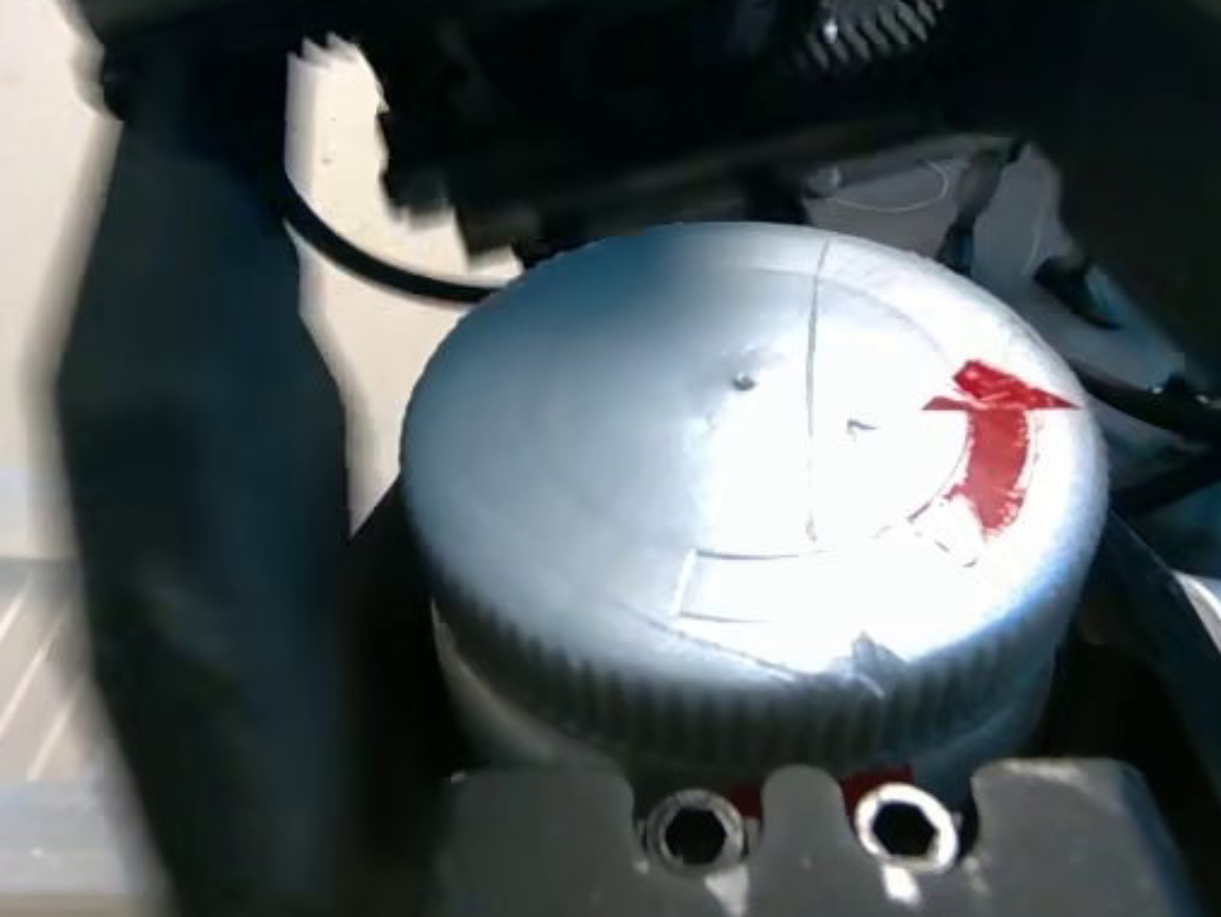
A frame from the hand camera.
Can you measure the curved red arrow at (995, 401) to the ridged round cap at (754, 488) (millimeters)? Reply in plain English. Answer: As the crow flies, the curved red arrow at (995, 401) to the ridged round cap at (754, 488) is 25 mm.
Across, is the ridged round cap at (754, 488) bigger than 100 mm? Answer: no
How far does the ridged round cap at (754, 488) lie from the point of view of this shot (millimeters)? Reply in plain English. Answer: Looking through the camera, the ridged round cap at (754, 488) is about 81 mm away.
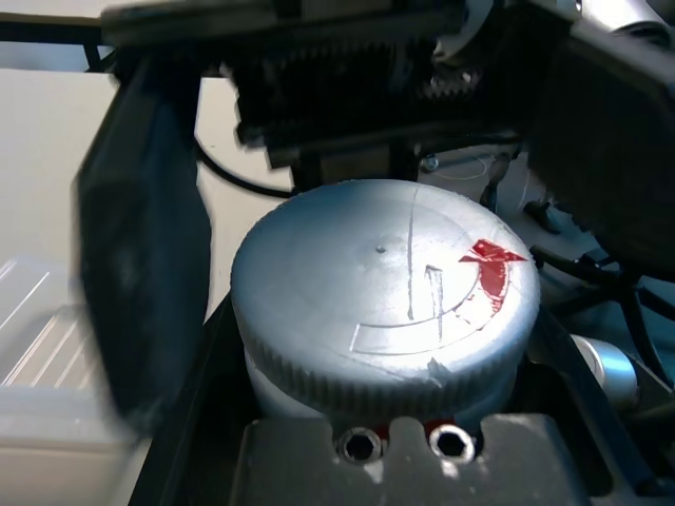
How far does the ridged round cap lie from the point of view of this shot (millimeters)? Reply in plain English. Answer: Looking through the camera, the ridged round cap is about 80 mm away.
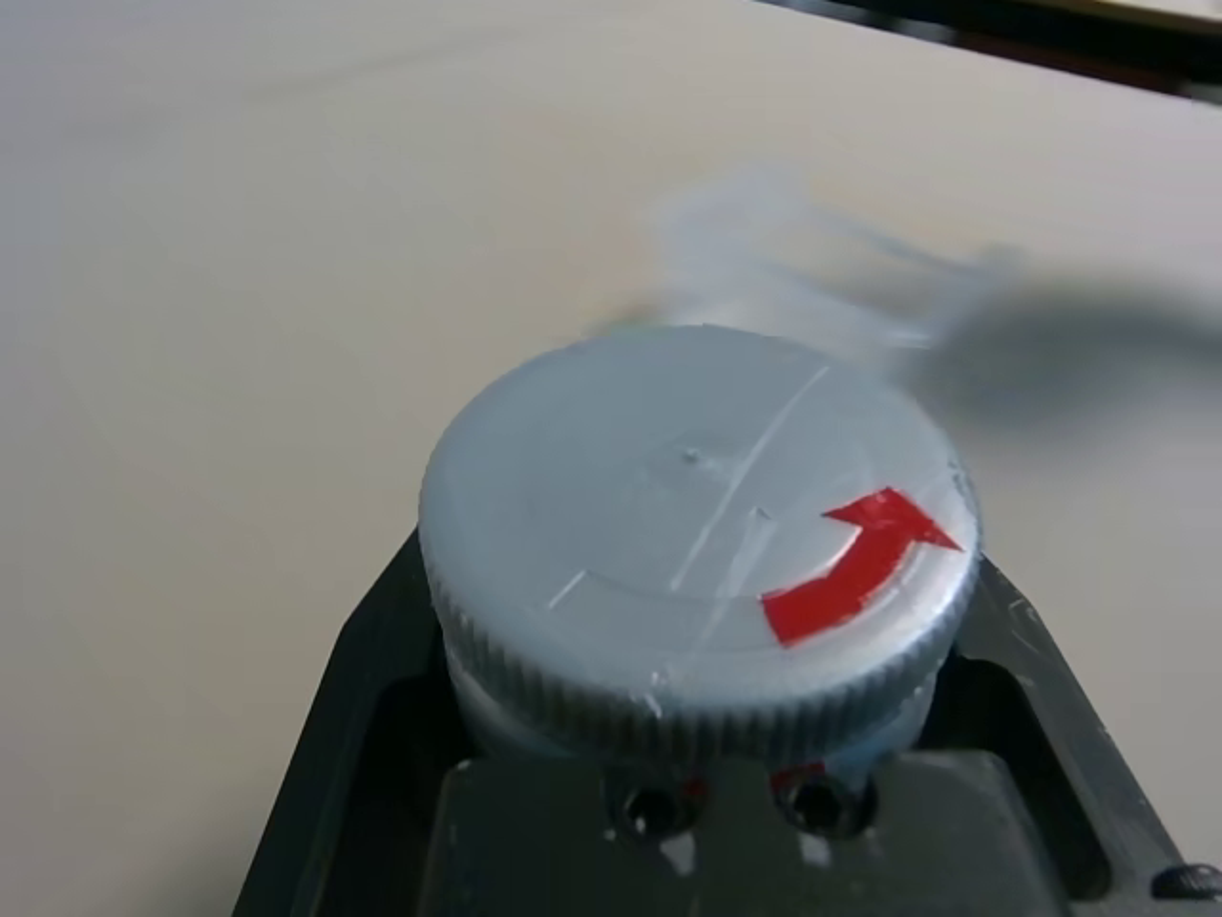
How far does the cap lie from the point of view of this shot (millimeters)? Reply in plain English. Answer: Looking through the camera, the cap is about 73 mm away.
